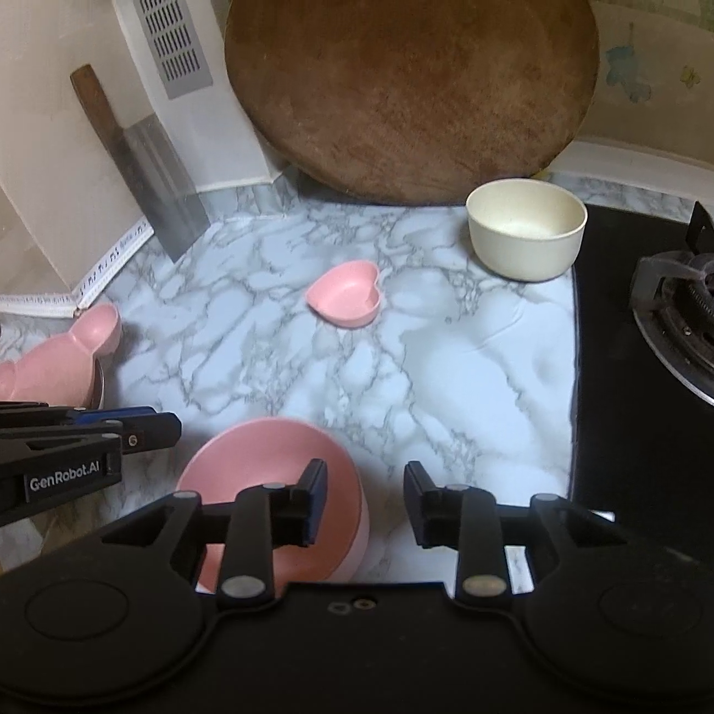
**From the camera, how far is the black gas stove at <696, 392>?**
23.2cm

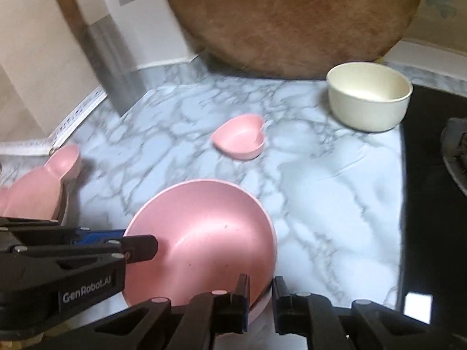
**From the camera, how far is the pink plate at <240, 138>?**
34.2cm

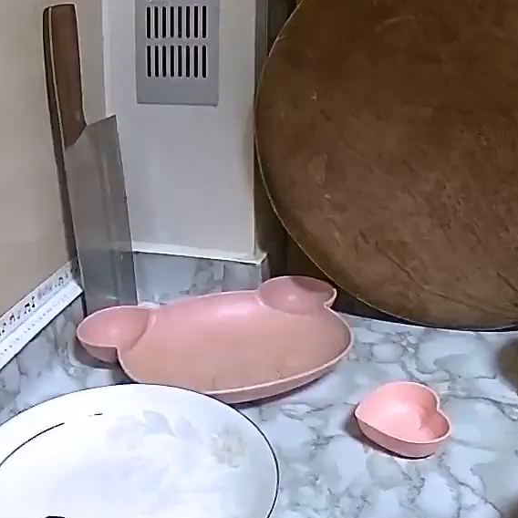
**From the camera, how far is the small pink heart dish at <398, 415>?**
51.6cm

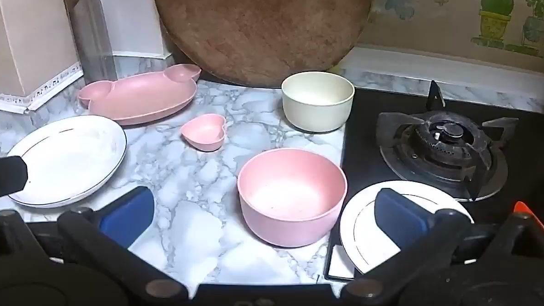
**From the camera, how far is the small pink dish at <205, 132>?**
50.7cm

